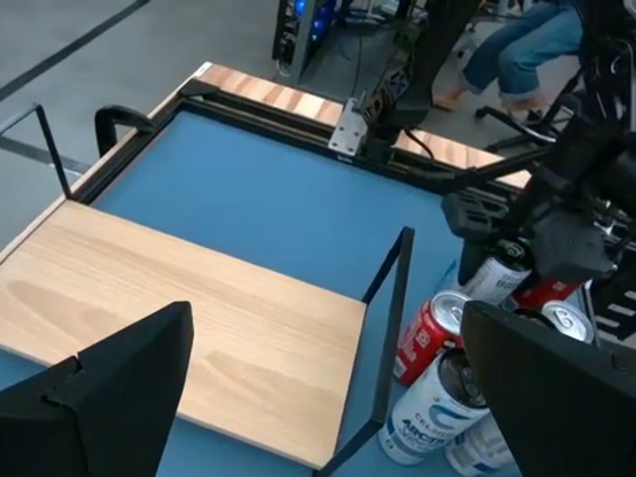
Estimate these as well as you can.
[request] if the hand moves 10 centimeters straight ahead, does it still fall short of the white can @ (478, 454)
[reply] Yes.
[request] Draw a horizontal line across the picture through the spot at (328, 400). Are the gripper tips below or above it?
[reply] In the picture, the gripper tips are above the spot at (328, 400).
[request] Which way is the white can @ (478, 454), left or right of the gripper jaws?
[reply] Right, no doubt.
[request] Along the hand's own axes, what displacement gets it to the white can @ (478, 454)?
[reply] It's 18.0 centimeters to the right, 28.6 centimeters down and 23.5 centimeters forward in the gripper's frame.
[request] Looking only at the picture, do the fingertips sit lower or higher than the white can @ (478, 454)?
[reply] In the picture, the fingertips appear higher than the white can @ (478, 454).
